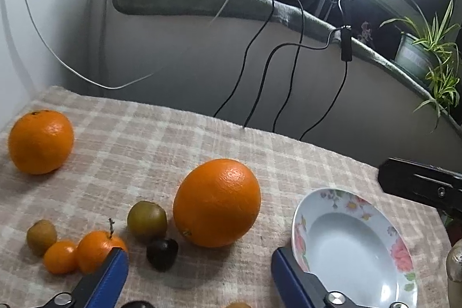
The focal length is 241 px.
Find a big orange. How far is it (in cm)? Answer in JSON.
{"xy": [216, 203], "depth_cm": 16.2}
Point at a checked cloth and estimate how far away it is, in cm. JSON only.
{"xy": [135, 162], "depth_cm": 24.6}
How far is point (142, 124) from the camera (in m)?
0.292
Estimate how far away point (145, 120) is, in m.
0.302
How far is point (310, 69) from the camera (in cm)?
39.3
